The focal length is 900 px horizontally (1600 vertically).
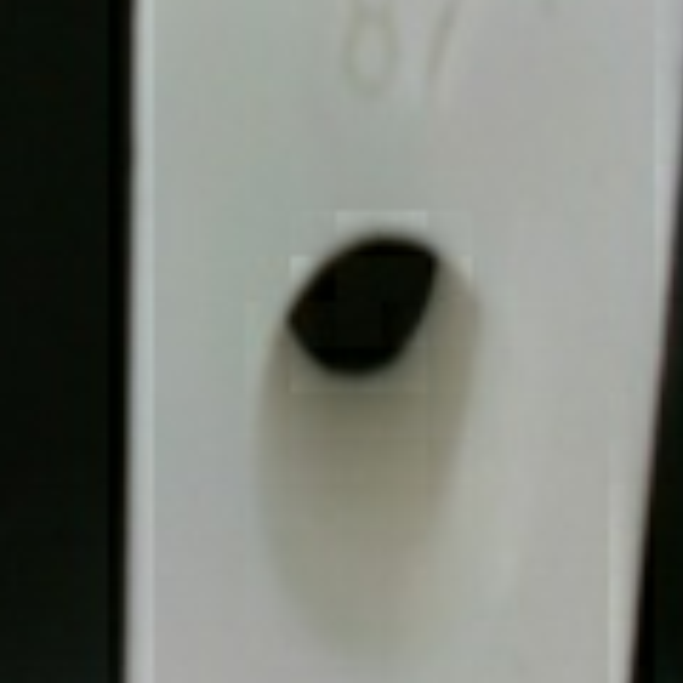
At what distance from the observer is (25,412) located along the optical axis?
3.31 inches

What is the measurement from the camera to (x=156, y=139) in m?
0.051

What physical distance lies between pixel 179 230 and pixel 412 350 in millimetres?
33

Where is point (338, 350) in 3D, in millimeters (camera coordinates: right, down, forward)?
(0, 0, 82)

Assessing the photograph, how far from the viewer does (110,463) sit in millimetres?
85

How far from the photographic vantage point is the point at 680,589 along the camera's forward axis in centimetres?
9.1

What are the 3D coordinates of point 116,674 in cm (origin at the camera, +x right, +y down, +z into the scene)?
(-2.2, 1.9, 8.9)

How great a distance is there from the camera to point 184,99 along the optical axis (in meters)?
0.051

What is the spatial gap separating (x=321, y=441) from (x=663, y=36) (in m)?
0.031

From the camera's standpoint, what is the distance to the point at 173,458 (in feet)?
0.180

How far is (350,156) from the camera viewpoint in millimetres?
52

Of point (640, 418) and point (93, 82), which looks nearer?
point (640, 418)

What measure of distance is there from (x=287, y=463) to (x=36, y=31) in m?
0.034

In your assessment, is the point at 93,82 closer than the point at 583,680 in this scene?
No

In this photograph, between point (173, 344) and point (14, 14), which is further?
point (14, 14)

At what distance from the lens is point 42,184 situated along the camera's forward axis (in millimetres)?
80

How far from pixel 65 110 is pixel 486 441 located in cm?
4.3

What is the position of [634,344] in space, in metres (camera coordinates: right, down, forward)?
(0.017, 0.000, 0.055)

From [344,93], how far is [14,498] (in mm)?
49

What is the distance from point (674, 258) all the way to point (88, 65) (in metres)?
0.054

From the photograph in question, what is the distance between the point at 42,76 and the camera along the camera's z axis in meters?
0.079
